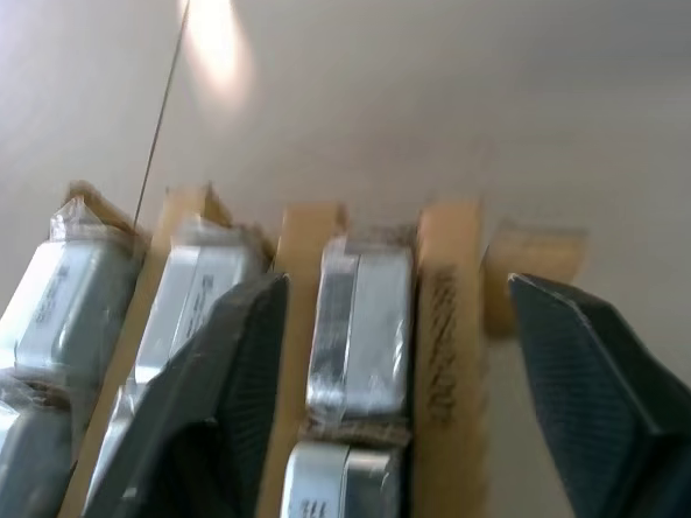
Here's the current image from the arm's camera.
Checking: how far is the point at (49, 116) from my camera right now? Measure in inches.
10.3 in.
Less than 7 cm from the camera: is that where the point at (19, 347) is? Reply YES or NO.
NO.
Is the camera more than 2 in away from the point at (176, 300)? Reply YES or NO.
YES.
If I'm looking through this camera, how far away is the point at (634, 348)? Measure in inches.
2.7 in.
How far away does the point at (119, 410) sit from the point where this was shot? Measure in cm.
12.4 cm.
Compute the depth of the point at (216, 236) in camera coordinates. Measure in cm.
14.7 cm.
